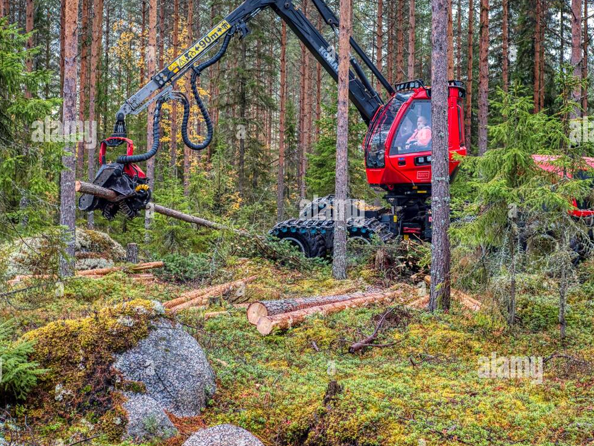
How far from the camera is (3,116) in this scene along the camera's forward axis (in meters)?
7.36

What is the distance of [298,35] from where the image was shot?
44.0 ft

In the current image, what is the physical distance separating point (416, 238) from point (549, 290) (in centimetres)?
465

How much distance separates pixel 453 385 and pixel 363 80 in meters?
8.84

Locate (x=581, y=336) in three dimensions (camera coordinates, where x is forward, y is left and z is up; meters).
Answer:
(8.32, -4.57, -1.82)

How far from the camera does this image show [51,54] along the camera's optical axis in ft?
95.5

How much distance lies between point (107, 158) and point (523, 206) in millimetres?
18061

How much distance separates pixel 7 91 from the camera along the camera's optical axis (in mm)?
7330

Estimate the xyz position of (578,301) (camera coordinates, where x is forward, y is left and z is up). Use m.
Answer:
(10.60, -5.74, -1.60)

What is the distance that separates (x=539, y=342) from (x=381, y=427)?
158 inches

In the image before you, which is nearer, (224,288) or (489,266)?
(489,266)

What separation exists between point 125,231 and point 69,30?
29.1ft

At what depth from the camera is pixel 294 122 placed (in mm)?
28477

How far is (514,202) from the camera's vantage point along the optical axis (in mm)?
8215

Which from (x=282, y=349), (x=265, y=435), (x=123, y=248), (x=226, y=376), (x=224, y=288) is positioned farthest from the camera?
(x=123, y=248)

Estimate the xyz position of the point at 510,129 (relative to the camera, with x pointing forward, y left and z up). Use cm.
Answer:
(839, -339, 149)

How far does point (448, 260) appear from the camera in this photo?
937 centimetres

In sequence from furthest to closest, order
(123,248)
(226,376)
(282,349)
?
(123,248) → (282,349) → (226,376)

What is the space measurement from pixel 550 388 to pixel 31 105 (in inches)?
295

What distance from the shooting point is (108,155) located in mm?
21874

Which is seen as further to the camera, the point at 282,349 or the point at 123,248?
the point at 123,248

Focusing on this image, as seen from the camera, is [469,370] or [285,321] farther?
[285,321]

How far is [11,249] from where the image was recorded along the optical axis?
8302 mm
